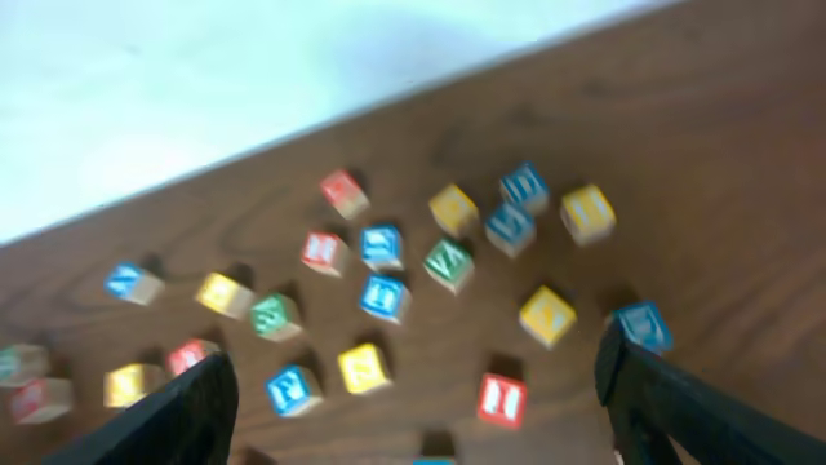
The yellow cube at pixel 546,315 measures 3.3 cm across.
The Euclidean distance from the yellow cube at pixel 546,315 to the block at pixel 586,212 measures 9.3 cm.
The estimated depth of the yellow cube at pixel 546,315 from the camera is 31.8 cm.
In this image, the depth of the block at pixel 586,212 is roughly 34.2 cm.
